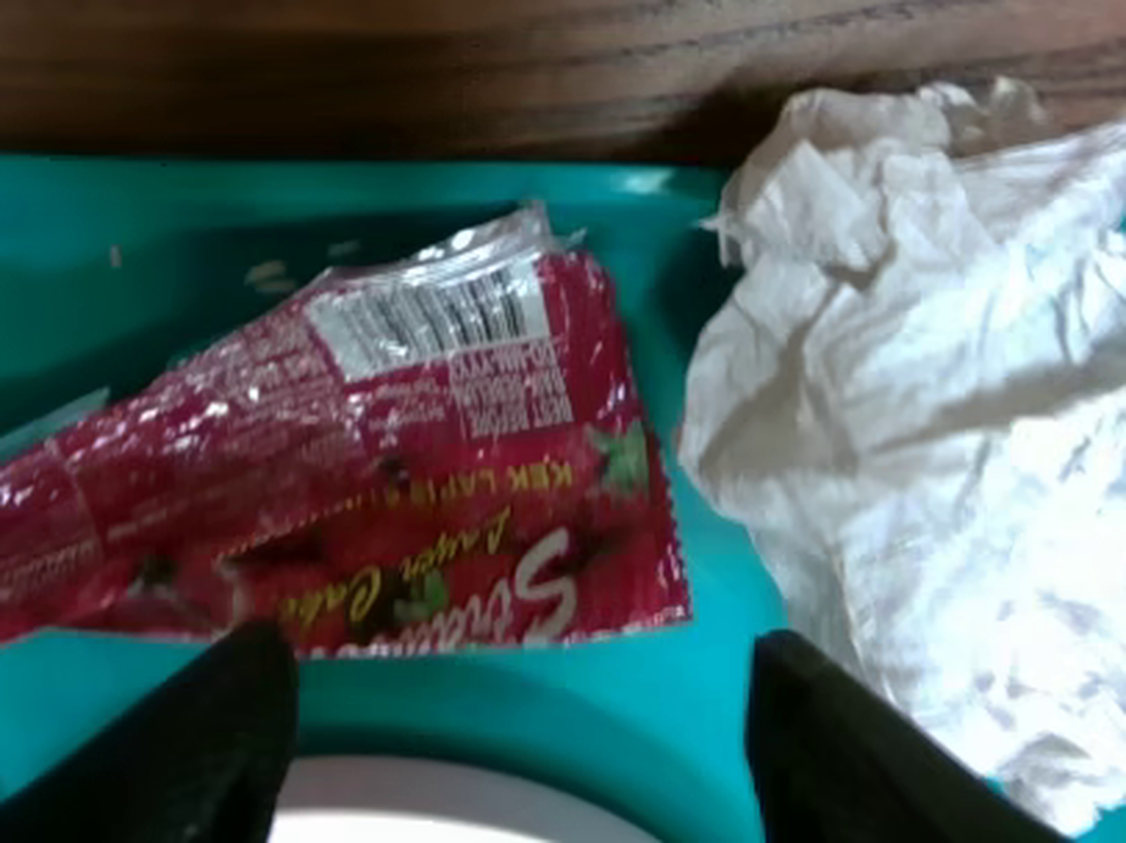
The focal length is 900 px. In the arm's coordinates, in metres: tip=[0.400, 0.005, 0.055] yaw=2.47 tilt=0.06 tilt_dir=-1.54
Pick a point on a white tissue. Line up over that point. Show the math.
White tissue: pixel (955, 370)
Going straight down, the gripper lands at: (533, 455)
Gap right in the image ≈ 0.047 m
Gap up in the image ≈ 0.027 m
Image right, in the arm's axes = (cos(yaw), sin(yaw)) = (cos(2.47), sin(2.47)) = (-0.783, 0.622)
Image up, in the arm's axes = (-sin(yaw), cos(yaw)) = (-0.622, -0.783)
Move = gap right × image right + gap up × image up = 0.047 × (-0.783, 0.622) + 0.027 × (-0.622, -0.783) = (-0.054, 0.008) m
New position = tip + move = (0.400, 0.005) + (-0.054, 0.008) = (0.346, 0.013) m
Distance to move = √((-0.054)² + 0.008²) = 0.055 m
Lined up already (within 0.02 m)? 0.055 ≥ 0.02, so no
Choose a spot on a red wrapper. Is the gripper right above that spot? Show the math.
Red wrapper: pixel (375, 481)
Going straight down, the gripper lands at: (533, 455)
Gap right in the image ≈ -0.024 m
Gap up in the image ≈ -0.005 m
Image right, in the arm's axes = (cos(yaw), sin(yaw)) = (cos(2.47), sin(2.47)) = (-0.783, 0.622)
Image up, in the arm's axes = (-sin(yaw), cos(yaw)) = (-0.622, -0.783)
Move = gap right × image right + gap up × image up = -0.024 × (-0.783, 0.622) + (-0.005) × (-0.622, -0.783) = (0.022, -0.011) m
New position = tip + move = (0.400, 0.005) + (0.022, -0.011) = (0.422, -0.006) m
Distance to move = √(0.022² + (-0.011)²) = 0.025 m
Lined up (within 0.02 m)? 0.025 ≥ 0.02, so no
